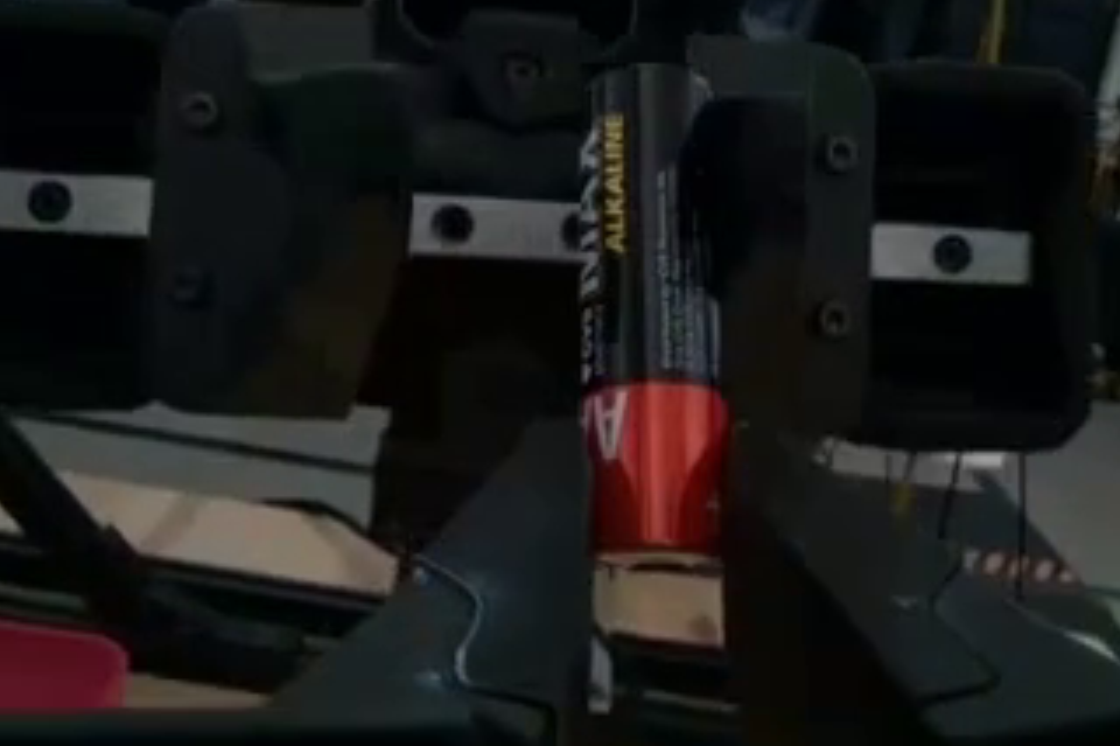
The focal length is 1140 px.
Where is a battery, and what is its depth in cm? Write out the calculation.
Position in the image: (652, 411)
Edges: (644, 64), (657, 547)
Apparent span = √((657 - 644)² + (547 - 64)²) = 483 px
Actual span ≈ 4.8 cm
Depth = focal length × actual span / apparent span = 1140 × 4.8 / 483 = 11.3 cm
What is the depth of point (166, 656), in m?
0.527
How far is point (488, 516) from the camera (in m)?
0.083
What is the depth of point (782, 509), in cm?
8.4
